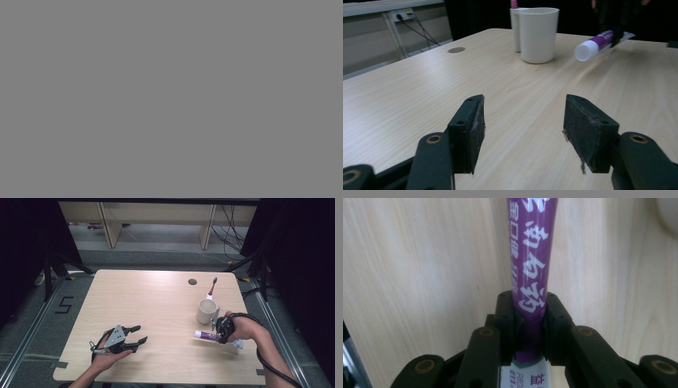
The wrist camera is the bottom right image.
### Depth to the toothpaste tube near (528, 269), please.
6.6 cm or so.

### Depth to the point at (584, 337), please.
6.5 cm or so.

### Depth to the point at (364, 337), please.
15.6 cm or so.

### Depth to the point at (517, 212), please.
5.9 cm or so.

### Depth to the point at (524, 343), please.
8.0 cm or so.

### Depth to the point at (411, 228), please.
12.8 cm or so.

